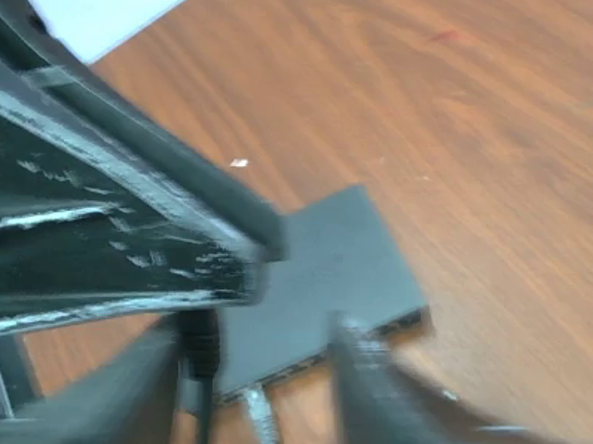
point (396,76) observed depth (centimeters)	46.7
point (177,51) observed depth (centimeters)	55.2
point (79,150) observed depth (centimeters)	10.8
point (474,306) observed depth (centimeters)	35.8
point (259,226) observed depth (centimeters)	13.5
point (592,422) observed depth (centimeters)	31.1
